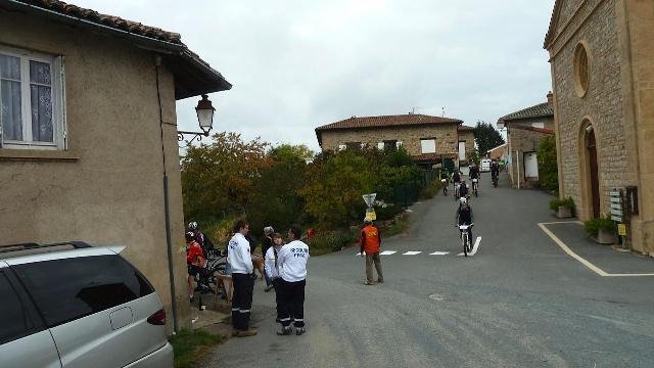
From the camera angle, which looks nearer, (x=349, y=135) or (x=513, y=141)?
(x=513, y=141)

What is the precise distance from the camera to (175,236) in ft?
26.9

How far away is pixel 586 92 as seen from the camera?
1916 cm

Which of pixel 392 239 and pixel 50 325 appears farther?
pixel 392 239

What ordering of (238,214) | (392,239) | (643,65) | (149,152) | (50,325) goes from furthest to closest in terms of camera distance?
(238,214) → (392,239) → (643,65) → (149,152) → (50,325)

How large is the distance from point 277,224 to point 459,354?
72.1 feet

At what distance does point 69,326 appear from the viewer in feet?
12.7

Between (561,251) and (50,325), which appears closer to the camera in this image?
(50,325)

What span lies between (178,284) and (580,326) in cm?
574

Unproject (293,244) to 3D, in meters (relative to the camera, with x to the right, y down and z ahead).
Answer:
(-0.48, 0.88, 7.78)

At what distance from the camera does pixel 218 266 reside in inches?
467

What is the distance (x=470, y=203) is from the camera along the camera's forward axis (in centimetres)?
2789

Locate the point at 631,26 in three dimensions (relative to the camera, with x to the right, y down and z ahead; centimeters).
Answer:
(835, -433, 1482)

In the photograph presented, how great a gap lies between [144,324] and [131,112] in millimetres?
3847

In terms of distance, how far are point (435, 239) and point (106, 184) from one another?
14943 millimetres

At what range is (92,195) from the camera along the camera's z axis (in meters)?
6.90

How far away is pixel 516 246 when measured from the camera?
17.2 m

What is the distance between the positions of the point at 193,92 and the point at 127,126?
2845mm

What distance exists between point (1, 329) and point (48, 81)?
13.5 feet

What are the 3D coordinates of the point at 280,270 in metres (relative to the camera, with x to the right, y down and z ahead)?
(-0.66, 1.23, 7.71)

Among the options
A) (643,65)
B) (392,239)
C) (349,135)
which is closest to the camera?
(643,65)

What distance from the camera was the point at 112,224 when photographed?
7.15 meters

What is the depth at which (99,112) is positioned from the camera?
23.2 feet
